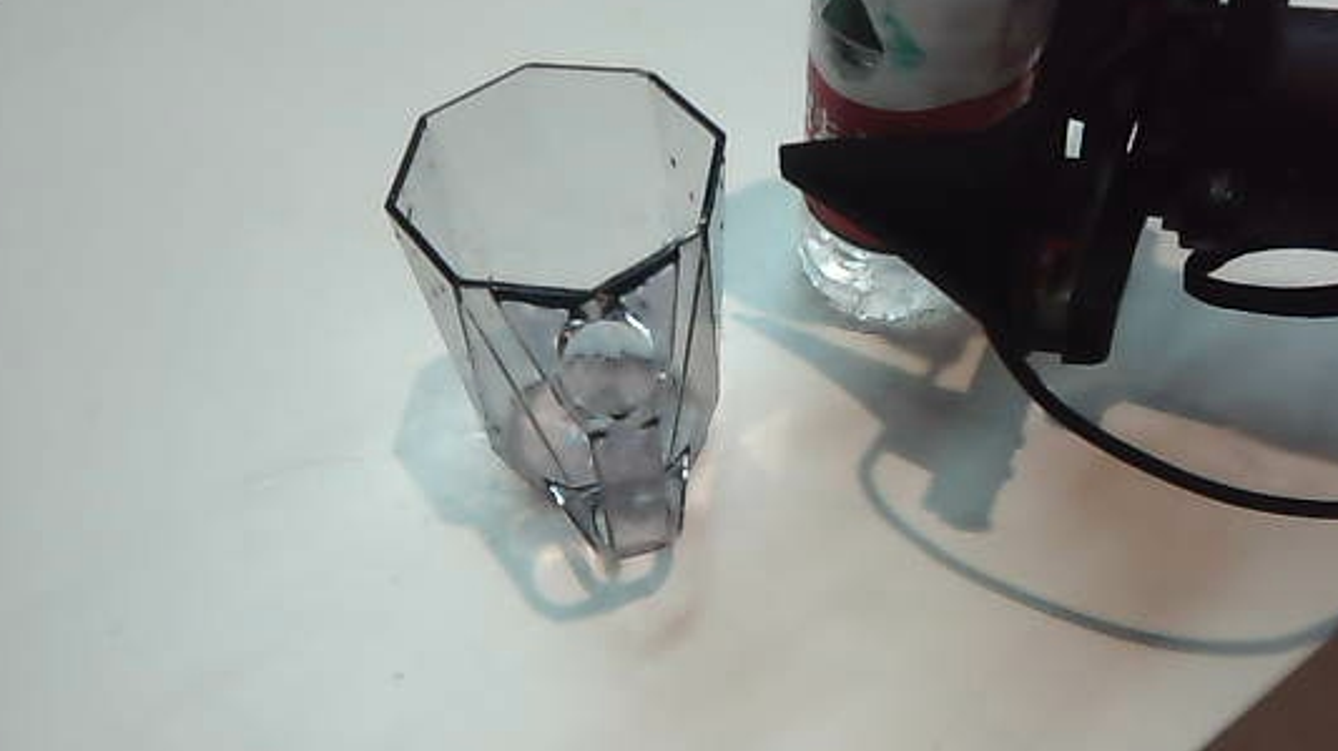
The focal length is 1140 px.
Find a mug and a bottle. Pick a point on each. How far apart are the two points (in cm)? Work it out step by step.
Mug: at (571, 305), depth: about 24.5 cm
Bottle: at (930, 66), depth: about 28.3 cm
Offset in the image plane: about 10.8 cm
Depth offset = 28.3 - 24.5 = 3.8 cm
Distance = sqrt(offset in the image plane^2 + depth offset^2) = sqrt(10.8^2 + 3.8^2) = 11.4 cm
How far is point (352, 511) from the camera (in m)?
0.340
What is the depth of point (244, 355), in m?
0.377
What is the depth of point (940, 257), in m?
0.296
